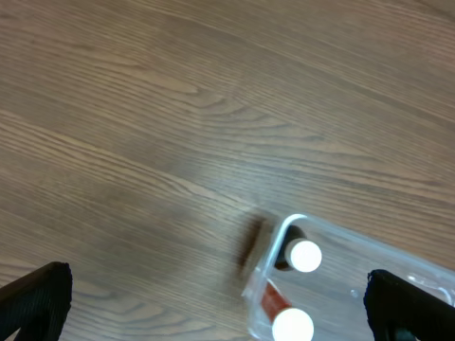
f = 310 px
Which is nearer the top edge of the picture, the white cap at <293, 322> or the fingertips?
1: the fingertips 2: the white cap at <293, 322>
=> 1
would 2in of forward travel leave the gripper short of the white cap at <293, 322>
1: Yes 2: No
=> 1
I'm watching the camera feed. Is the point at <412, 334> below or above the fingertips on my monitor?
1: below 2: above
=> 1
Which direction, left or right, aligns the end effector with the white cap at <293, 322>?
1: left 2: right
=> 2
